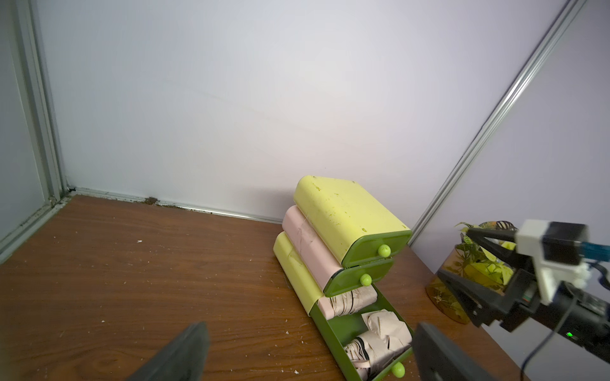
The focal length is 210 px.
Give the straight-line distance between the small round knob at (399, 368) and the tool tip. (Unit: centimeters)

The separation between the fingertips and the small round knob at (399, 368) measures 40.2 cm.

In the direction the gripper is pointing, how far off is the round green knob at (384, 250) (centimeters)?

To be level with the round green knob at (384, 250), the gripper must still advance 25.9 cm.

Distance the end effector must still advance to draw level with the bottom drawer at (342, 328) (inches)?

The axial distance from the jaws to the bottom drawer at (342, 328) is 9.1 in.

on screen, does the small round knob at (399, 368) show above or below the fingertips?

The small round knob at (399, 368) appears below the fingertips in the photo.

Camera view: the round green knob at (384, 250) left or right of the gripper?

In this image, the round green knob at (384, 250) sits on the gripper's right.

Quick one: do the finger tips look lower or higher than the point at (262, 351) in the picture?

In the picture, the finger tips appear higher than the point at (262, 351).

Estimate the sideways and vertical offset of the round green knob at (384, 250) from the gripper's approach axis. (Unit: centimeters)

Aligning the claw with the round green knob at (384, 250) in gripper coordinates takes 14.8 cm to the right and 16.4 cm down.

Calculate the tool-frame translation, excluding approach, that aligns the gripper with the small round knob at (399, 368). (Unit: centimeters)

The sideways and vertical offset from the gripper's axis to the small round knob at (399, 368) is 16.9 cm to the right and 33.0 cm down.

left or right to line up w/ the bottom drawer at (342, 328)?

To grasp the bottom drawer at (342, 328), the jaws have to slide right.

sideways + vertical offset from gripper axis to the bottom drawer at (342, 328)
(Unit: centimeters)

The sideways and vertical offset from the gripper's axis to the bottom drawer at (342, 328) is 7.7 cm to the right and 33.4 cm down.

